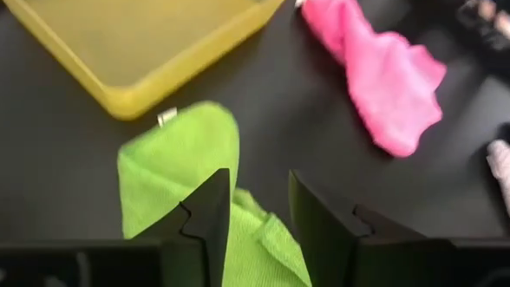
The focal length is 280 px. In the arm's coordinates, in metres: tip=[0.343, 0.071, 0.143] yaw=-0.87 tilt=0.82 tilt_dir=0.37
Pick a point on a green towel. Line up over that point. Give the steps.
Green towel: pixel (173, 157)
Going straight down, the gripper lands at: (187, 224)
Error right in the image: about -0.018 m
Error up in the image: about 0.057 m
Image right, in the arm's axes = (cos(yaw), sin(yaw)) = (cos(-0.87), sin(-0.87)) = (0.645, -0.764)
Image up, in the arm's axes = (-sin(yaw), cos(yaw)) = (0.764, 0.645)
Move = error right * image right + error up * image up = -0.018 * (0.645, -0.764) + 0.057 * (0.764, 0.645) = (0.032, 0.051) m
New position = tip + move = (0.343, 0.071) + (0.032, 0.051) = (0.375, 0.122) m
Length of the move = sqrt(0.032^2 + 0.051^2) = 0.060 m
Lined up already (within 0.02 m)? 0.060 >= 0.02, so no
